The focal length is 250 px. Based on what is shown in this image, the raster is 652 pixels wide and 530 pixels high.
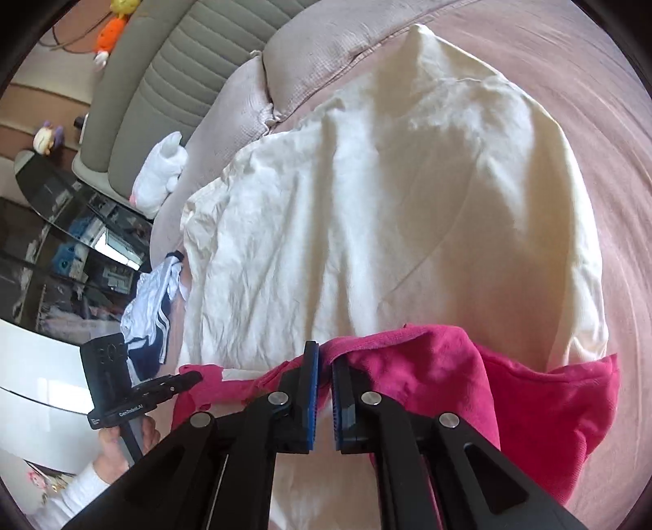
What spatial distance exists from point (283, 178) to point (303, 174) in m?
0.043

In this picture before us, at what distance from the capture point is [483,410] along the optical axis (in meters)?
0.081

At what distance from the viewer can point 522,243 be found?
4.41 inches

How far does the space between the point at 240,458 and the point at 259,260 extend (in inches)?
10.17

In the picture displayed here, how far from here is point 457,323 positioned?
0.131 meters

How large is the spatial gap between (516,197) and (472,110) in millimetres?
92

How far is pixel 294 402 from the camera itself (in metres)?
0.077

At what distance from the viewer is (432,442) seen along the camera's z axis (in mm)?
60

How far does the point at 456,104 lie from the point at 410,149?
0.212 feet

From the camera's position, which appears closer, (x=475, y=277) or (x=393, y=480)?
(x=393, y=480)

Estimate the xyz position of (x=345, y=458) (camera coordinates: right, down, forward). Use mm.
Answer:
(14, 128, 152)

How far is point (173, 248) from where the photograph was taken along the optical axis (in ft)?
1.946

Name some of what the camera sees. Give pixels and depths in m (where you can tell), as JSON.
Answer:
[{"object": "white plush toy", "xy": [159, 175], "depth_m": 0.603}, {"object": "padded headboard", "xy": [162, 61]}]

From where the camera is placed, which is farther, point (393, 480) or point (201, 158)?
point (201, 158)

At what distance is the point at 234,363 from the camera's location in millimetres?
277

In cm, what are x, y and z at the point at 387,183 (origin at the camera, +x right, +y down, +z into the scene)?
(4.9, -8.0, 19.0)

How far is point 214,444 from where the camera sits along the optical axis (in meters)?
0.058
